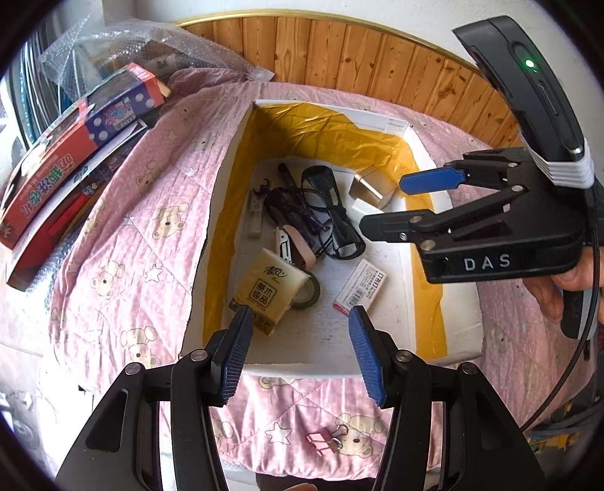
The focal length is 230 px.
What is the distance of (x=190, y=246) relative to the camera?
0.284m

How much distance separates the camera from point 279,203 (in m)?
0.307

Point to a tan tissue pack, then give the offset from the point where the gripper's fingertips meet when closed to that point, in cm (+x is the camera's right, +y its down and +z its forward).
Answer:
[266,290], offset (-3.2, 0.4, 9.6)

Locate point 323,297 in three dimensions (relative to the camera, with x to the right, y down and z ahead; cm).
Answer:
(2.8, 5.4, 26.8)

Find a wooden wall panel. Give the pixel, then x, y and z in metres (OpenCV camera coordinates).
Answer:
[381,62], at (0.220, -0.500, 0.438)

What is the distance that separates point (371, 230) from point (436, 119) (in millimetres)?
646

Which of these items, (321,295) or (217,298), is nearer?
(217,298)

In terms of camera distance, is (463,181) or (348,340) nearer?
(463,181)

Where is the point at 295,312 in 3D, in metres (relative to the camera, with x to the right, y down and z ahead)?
(-0.004, 0.069, 0.256)

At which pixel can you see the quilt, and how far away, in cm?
(124, 241), 27.7 cm

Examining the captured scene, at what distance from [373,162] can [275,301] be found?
0.872ft

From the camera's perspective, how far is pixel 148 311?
23.8 cm

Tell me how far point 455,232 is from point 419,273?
187 mm

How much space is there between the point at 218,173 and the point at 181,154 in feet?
0.849

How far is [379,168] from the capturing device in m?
0.349

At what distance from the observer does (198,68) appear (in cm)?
44.1

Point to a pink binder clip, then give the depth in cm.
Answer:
(323,441), 18.2 cm

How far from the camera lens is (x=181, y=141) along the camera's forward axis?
0.377 metres

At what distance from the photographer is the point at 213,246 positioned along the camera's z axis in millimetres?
195

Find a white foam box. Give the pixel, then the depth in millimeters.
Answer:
(459, 321), 167 millimeters

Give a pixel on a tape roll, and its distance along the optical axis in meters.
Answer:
[308, 292], 0.260 meters

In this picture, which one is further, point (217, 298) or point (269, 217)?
point (269, 217)

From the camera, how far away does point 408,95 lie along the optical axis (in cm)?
50.4
